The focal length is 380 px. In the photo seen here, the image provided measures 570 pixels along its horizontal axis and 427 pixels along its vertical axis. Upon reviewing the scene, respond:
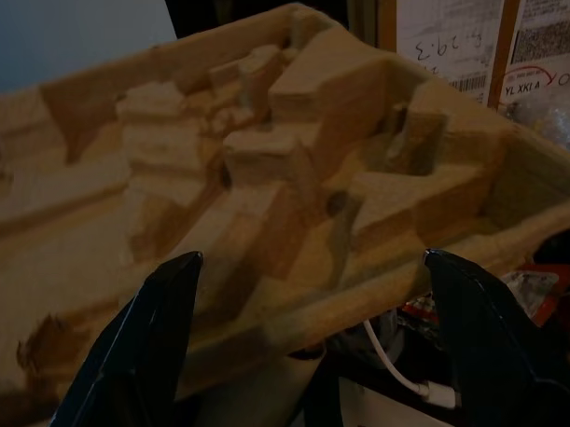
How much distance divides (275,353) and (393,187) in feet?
0.21

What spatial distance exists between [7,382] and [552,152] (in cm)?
17.0

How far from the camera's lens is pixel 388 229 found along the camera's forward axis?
0.394 ft

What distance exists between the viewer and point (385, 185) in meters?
0.12

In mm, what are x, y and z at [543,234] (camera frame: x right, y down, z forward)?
(73, 6, 107)

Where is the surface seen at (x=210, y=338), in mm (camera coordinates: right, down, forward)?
(-22, 37, 112)

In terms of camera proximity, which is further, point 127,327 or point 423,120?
point 423,120

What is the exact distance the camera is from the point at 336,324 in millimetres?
106

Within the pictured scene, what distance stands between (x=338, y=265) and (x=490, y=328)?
57 mm

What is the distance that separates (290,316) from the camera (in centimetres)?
11.0

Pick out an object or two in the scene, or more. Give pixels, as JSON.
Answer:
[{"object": "cardboard box", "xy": [468, 40]}, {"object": "moulded brown pulp tray", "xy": [254, 203]}, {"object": "white cable", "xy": [395, 372]}]

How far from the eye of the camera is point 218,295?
0.396 ft

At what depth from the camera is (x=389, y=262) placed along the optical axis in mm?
120

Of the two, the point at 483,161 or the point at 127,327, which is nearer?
the point at 127,327

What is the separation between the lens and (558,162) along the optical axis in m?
0.11

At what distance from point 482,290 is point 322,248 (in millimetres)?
60

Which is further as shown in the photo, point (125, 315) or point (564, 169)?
point (564, 169)

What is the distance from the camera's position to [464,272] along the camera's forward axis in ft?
0.30
